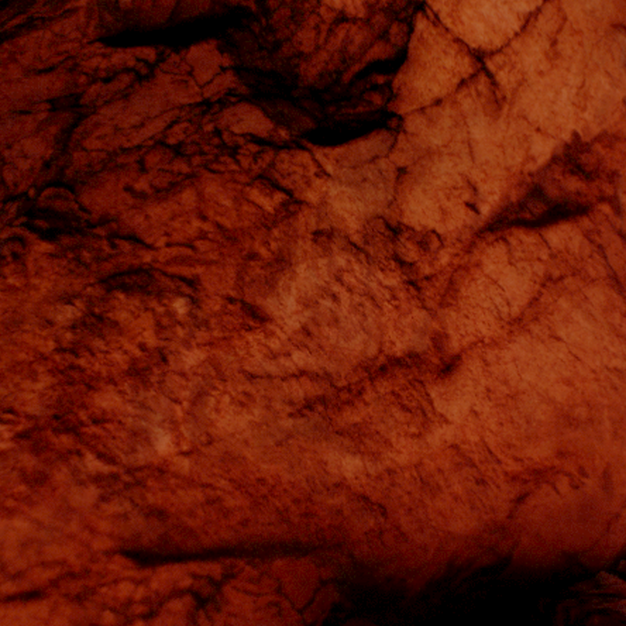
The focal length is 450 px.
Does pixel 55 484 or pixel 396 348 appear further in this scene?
pixel 396 348

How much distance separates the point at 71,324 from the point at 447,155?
18.2 ft

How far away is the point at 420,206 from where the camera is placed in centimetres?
637

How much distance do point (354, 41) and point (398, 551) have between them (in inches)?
300

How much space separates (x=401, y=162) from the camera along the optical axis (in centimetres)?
664

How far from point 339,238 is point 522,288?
9.21 feet

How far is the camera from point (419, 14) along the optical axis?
7117 mm

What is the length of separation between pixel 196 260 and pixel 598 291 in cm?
611

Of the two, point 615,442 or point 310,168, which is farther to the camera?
point 615,442

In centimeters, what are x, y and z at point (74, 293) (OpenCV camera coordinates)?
(-270, -18, 544)

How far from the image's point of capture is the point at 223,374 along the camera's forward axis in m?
5.47

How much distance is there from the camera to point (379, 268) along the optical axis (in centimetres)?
602

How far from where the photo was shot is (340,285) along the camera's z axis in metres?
5.88

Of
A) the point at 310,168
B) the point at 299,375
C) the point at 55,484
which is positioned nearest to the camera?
the point at 55,484

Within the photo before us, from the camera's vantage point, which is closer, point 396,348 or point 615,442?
point 396,348

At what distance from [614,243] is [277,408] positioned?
603cm

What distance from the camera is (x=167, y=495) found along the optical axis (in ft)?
16.5

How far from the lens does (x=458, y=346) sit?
241 inches

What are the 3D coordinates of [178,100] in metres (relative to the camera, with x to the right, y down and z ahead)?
(-1.95, -3.09, 7.21)

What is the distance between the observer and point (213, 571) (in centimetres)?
505

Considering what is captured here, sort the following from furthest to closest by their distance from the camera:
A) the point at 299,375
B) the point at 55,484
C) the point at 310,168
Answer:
the point at 310,168
the point at 299,375
the point at 55,484

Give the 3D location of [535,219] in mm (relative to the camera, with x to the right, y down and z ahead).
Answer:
(3400, -1405, 6773)

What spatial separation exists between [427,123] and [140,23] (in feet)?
15.9
